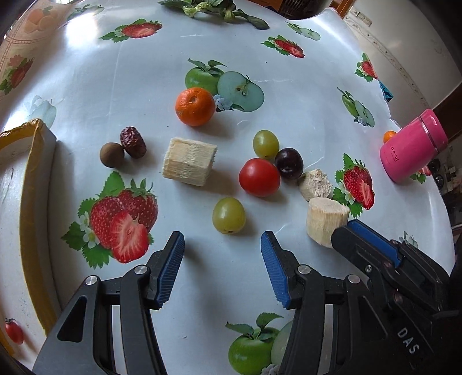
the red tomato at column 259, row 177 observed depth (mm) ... 128
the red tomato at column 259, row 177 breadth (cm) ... 3.2
